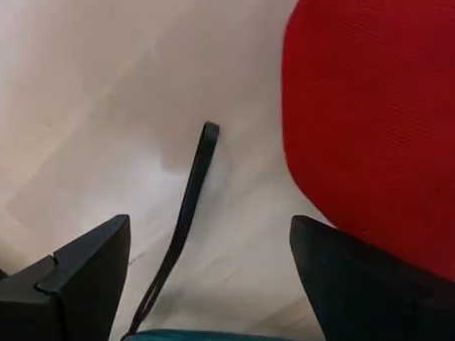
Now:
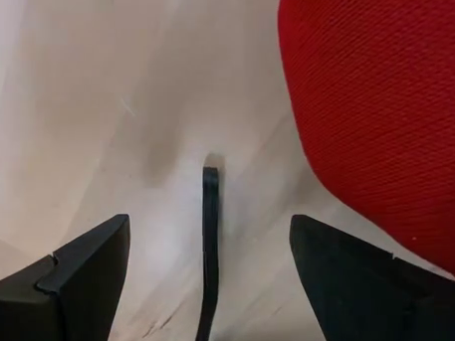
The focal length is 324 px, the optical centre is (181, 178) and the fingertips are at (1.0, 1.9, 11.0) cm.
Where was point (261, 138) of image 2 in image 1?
[262, 108]
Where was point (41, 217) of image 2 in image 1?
[30, 135]
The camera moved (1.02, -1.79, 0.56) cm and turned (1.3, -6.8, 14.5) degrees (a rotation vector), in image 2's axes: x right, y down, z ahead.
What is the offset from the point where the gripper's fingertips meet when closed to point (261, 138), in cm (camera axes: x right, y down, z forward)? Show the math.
Same point in image 1: (262, 108)
Lens distortion: small
Corrected for the turn = (262, 108) rotated by (-1.3, 6.8, -14.5) degrees = (283, 90)
Shift in y = 90 - 138 = -48 px
Pixels from centre = 90 - 178 = -88 px
Depth = (focal length * move down - pixels from centre * move ahead) / shift = (324 * (-1.79) - (-88) * 0.56) / (-48) = (-579.96 - (-49.28)) / (-48) = -530.68 / (-48) = 11.1 cm
Right of the camera = (x - centre x) * depth / focal length = (261 - 181) * 11.1 / 324 = 2.7 cm
Down from the camera = (y - centre y) * depth / focal length = (138 - 178) * 11.1 / 324 = -1.4 cm
From the fingertips = (right, down, depth) - fingertips = (2.7, -1.4, 11.1) - (1.0, 1.9, 11.0) = (1.7, -3.3, 0.1) cm
Between the fingers? no
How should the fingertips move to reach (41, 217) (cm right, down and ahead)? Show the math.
Same point in image 1: (30, 135)
Lens distortion: small
Corrected for the turn = (30, 135) rotated by (-1.3, 6.8, -14.5) degrees = (70, 177)
Shift in y = 177 - 217 = -40 px
Pixels from centre = 177 - 178 = -1 px
Depth = (focal length * move down - pixels from centre * move ahead) / shift = (324 * (-1.79) - (-1) * 0.56) / (-40) = (-579.96 - (-0.56)) / (-40) = -579.4 / (-40) = 14.5 cm
Right of the camera = (x - centre x) * depth / focal length = (41 - 181) * 14.5 / 324 = -6.3 cm
Down from the camera = (y - centre y) * depth / focal length = (217 - 178) * 14.5 / 324 = 1.7 cm
From the fingertips = (right, down, depth) - fingertips = (-6.3, 1.7, 14.5) - (1.0, 1.9, 11.0) = (-7.3, -0.2, 3.5) cm
Between the fingers? no
